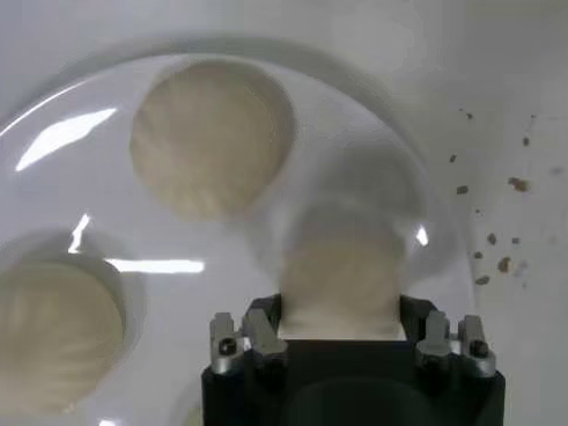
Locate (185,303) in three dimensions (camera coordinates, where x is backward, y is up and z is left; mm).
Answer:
(-247, -57, 61)

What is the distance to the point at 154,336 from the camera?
9.77 inches

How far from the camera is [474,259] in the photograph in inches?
9.88

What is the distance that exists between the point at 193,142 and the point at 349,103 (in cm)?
9.1

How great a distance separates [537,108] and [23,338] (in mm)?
332

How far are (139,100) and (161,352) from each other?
0.154 metres

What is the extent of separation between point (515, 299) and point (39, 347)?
0.288 metres

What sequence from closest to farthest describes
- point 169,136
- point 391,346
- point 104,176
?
point 391,346 < point 169,136 < point 104,176

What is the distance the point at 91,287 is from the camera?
22.5 cm

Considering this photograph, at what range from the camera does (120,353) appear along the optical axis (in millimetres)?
230

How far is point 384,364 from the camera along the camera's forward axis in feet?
0.486

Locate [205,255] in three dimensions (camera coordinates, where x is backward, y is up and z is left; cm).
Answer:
(-24.5, -2.6, 4.8)

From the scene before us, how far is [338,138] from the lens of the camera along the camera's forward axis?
22.9 centimetres

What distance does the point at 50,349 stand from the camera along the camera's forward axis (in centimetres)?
20.2

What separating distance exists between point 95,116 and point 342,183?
0.147m

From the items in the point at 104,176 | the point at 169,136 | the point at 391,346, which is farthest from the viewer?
the point at 104,176

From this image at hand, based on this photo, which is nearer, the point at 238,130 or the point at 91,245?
the point at 238,130

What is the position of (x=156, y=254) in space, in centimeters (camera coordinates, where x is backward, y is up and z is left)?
(-24.5, -2.5, 7.8)

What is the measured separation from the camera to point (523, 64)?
0.802ft

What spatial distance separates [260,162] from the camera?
22.6cm

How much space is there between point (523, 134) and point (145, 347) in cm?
28.6

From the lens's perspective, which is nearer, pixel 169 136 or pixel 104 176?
pixel 169 136
